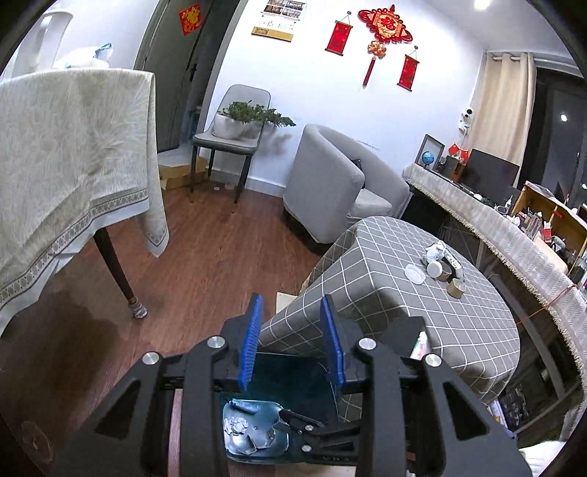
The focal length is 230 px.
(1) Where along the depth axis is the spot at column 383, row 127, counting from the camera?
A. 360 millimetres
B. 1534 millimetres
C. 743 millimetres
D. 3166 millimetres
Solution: B
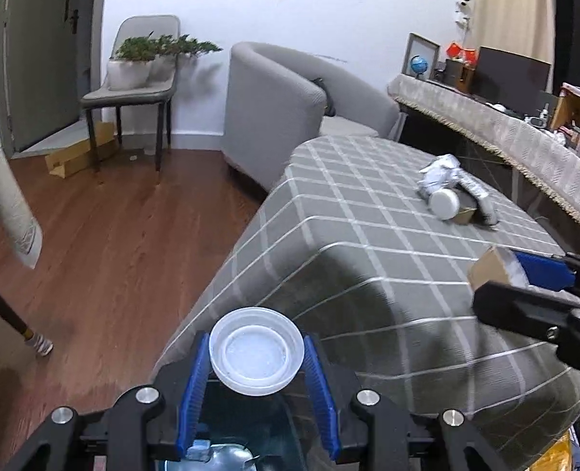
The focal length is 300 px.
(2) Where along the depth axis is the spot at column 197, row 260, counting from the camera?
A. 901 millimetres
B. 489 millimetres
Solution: A
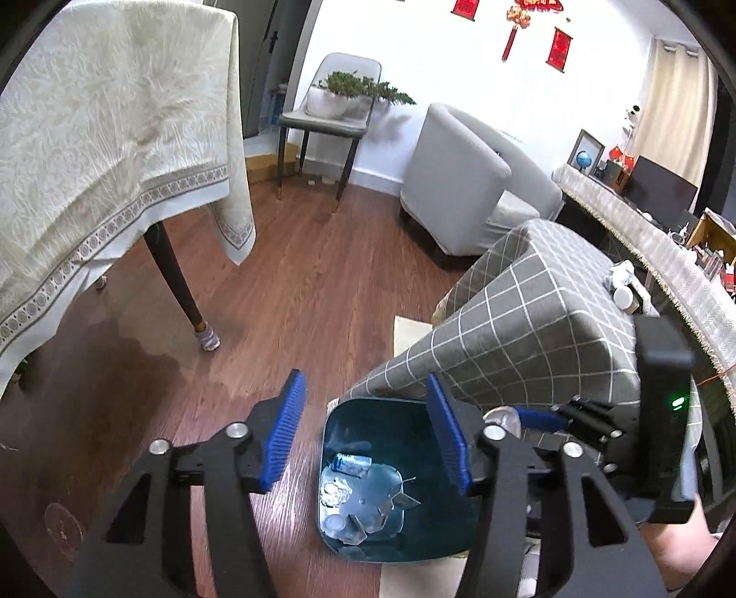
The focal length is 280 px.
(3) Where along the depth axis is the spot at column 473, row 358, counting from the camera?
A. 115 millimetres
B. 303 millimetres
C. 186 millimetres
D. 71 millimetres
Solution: B
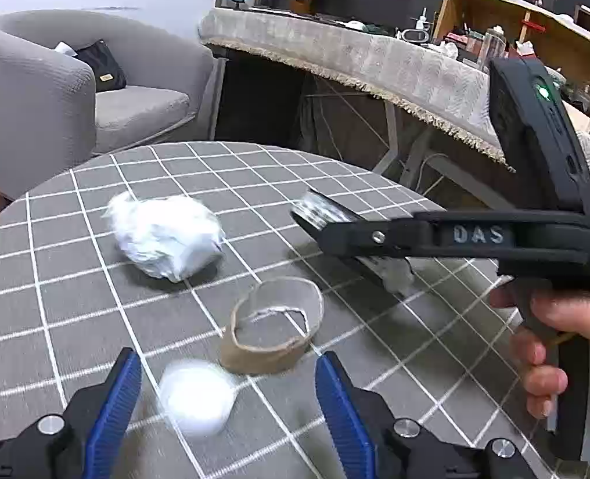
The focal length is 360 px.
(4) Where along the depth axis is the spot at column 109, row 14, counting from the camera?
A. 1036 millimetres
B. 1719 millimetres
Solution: A
